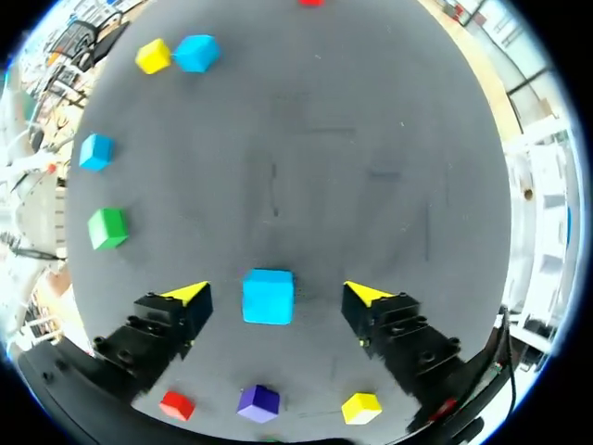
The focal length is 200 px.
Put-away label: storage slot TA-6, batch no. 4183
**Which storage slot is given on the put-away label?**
Slot TA-6

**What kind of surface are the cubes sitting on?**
They are on a dark grey, mostly flat surface with a few scuff marks.

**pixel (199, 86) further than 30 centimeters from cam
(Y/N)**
N

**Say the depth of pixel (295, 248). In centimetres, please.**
14.2 centimeters

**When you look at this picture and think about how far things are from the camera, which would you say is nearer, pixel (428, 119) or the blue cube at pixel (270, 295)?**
the blue cube at pixel (270, 295)

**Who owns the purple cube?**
The photo doesn't show who owns the purple cube, so I can't tell.

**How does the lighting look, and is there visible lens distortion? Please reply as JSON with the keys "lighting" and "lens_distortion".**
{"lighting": "bright", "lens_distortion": true}

